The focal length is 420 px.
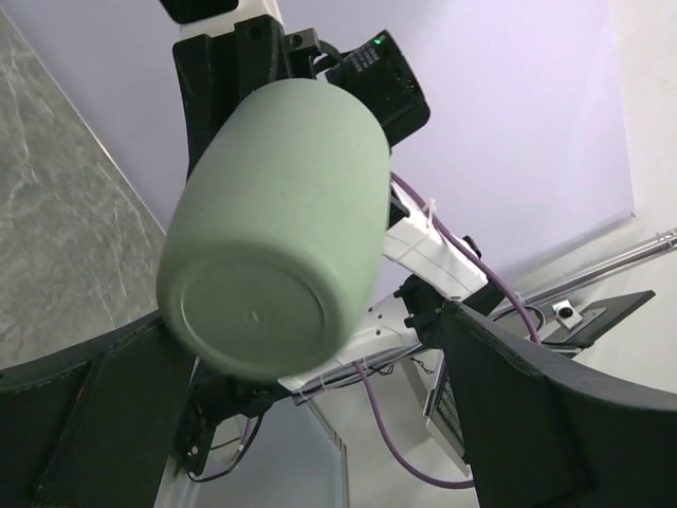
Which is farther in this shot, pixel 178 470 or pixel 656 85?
pixel 656 85

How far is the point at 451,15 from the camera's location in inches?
27.44

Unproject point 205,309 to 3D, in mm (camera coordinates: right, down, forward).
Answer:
(-32, 13, 102)

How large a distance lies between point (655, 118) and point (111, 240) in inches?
39.96

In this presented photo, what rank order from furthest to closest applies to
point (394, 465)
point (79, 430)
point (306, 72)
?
point (394, 465) > point (306, 72) > point (79, 430)

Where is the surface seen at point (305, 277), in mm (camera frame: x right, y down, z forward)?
(-7, 5, 94)

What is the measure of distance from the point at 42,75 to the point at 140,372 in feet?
2.33

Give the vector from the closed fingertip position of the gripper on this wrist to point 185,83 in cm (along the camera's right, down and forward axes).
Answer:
(-7.0, -10.4, 5.6)

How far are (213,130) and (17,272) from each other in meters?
0.38

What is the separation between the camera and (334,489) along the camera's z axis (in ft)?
3.12

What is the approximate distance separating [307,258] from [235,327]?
2.9cm

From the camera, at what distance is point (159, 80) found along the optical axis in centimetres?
69.5

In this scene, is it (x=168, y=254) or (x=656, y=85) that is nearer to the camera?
(x=168, y=254)

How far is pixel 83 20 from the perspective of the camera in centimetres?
65.6

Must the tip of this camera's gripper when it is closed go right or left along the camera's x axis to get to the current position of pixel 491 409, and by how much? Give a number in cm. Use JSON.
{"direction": "right", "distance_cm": 4.4}

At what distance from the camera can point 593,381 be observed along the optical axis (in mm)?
78

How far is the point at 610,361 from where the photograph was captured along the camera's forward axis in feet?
3.44

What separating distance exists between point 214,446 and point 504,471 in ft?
2.00

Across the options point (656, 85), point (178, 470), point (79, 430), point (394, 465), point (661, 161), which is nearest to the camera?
point (79, 430)

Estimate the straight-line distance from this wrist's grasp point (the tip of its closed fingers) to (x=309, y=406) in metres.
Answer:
0.95

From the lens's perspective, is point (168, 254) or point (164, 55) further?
point (164, 55)

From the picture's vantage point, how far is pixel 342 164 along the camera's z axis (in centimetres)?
11.8

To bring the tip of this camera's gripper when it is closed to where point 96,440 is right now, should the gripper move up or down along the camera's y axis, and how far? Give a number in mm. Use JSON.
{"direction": "down", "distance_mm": 21}

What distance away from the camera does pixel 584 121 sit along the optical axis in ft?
2.61

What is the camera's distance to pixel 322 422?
105.4 centimetres

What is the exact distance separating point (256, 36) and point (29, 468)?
0.645 feet

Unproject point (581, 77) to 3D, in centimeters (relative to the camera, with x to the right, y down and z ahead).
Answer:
(45.4, -33.3, 76.1)
